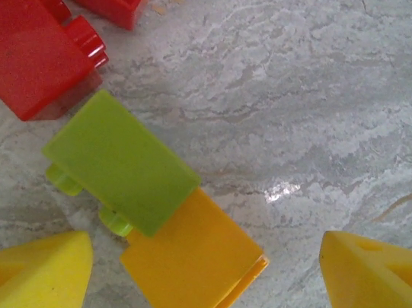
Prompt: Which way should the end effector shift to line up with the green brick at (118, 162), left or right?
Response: left

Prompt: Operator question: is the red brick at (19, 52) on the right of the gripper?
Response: nope

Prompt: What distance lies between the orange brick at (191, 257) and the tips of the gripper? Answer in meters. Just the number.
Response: 0.013

